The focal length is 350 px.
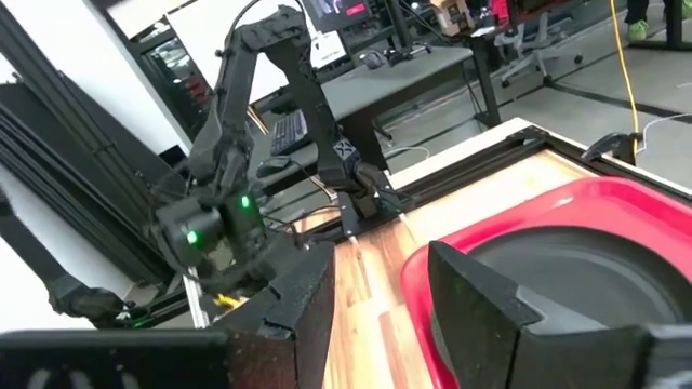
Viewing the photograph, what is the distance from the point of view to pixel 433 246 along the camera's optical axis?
0.103m

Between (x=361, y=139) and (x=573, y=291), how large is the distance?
716 millimetres

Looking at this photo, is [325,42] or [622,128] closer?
[622,128]

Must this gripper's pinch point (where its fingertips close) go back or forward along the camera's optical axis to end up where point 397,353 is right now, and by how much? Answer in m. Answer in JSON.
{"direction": "forward", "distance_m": 0.332}

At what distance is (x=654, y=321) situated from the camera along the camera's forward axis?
1.094 feet

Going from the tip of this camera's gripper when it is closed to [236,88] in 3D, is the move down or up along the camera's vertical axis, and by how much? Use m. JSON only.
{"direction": "up", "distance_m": 0.164}

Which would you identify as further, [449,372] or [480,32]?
[480,32]

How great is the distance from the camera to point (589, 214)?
486 mm

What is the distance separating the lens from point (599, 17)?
3326mm

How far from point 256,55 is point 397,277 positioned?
404 millimetres

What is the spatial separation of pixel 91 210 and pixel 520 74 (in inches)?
152.01

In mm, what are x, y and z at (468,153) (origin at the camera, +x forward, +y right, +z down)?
(772, 259, -87)

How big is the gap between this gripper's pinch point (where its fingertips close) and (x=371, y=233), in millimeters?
582

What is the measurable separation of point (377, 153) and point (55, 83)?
0.759m

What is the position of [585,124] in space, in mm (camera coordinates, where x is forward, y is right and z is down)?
(2228, 1510, -442)

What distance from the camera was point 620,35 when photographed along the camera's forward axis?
3.097 m

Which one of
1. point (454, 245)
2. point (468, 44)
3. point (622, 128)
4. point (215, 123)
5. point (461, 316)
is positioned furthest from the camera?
point (468, 44)

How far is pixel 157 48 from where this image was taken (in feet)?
10.427

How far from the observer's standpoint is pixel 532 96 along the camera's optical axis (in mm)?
2909

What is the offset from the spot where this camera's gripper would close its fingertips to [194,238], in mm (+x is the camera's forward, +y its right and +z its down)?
(305, -200, 36)

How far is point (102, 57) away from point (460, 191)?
3.460 meters

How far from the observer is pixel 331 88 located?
1.306 m

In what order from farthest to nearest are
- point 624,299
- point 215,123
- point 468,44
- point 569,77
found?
1. point 569,77
2. point 468,44
3. point 215,123
4. point 624,299

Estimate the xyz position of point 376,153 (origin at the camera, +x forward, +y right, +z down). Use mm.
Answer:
(1065, 76, -119)

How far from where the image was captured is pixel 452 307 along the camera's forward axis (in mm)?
86

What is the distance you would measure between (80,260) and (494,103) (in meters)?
3.326
